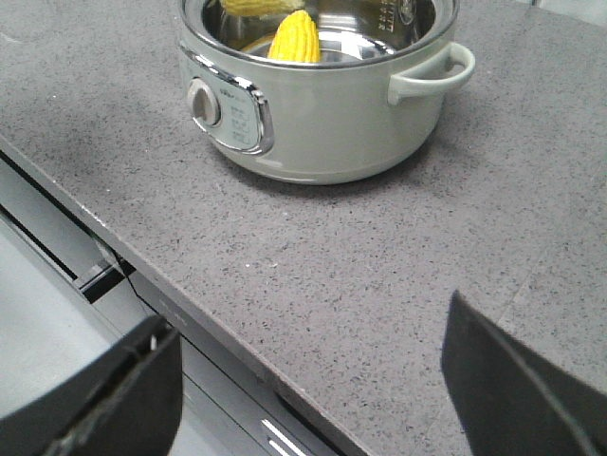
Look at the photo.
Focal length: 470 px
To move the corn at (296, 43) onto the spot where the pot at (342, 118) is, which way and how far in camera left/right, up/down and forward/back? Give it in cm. right 3.6 cm, down 8.3 cm, back 7.2 cm
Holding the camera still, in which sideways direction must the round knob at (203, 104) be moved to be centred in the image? right
